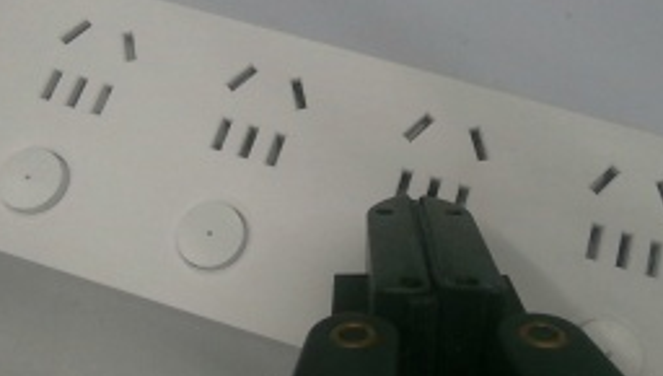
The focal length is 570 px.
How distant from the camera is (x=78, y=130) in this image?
128 millimetres

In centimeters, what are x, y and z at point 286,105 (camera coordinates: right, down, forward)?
(-1.0, -1.9, 12.8)

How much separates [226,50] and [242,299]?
0.06 m

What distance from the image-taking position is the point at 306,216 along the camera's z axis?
0.12 metres

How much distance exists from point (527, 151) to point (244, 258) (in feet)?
0.21

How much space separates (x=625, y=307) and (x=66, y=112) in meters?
0.13

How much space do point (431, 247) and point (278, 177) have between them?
49 millimetres

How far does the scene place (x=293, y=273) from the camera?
116 mm

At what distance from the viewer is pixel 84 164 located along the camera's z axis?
0.413ft

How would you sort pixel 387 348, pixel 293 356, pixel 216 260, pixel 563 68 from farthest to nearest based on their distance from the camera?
pixel 563 68 → pixel 293 356 → pixel 216 260 → pixel 387 348

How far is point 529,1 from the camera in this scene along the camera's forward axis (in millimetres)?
169

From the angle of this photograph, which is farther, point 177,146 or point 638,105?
point 638,105

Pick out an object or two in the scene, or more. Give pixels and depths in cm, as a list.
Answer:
- strip (325, 162): 12.3 cm

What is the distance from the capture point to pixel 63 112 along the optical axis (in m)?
0.13

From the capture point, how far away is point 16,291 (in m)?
0.15

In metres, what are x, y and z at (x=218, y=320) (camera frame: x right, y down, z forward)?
(-0.023, 0.027, 0.114)

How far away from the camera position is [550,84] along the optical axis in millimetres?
161

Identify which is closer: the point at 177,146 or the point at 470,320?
the point at 470,320
